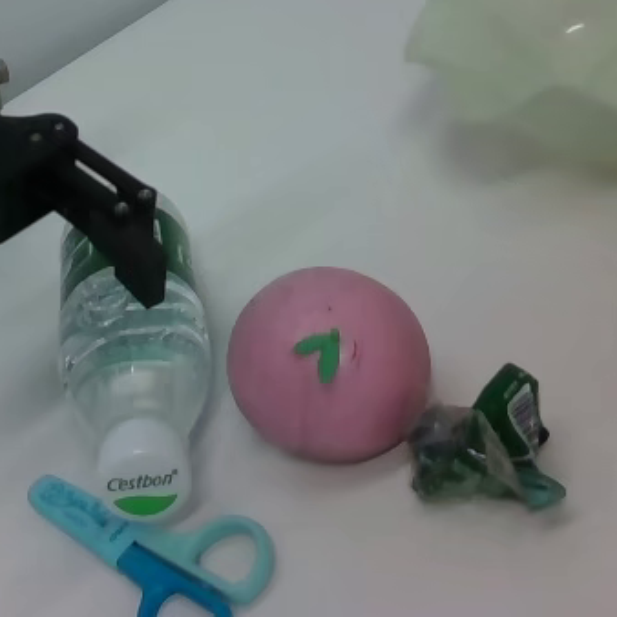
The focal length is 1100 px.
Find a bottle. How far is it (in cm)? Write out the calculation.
Position in the image: (135, 362)
Opposite edges: (63, 376), (208, 349)
Size in the image = sqrt((208 - 63)**2 + (376 - 349)**2) = 147 px
Real size ~ 5.6 cm
Distance = focal length * real size / size in the image = 1100 * 5.6 / 147 = 41.9 cm
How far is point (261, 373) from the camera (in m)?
0.37
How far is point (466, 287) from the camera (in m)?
0.43
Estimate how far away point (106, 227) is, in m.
0.36
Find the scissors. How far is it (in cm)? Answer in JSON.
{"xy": [156, 557], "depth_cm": 37.5}
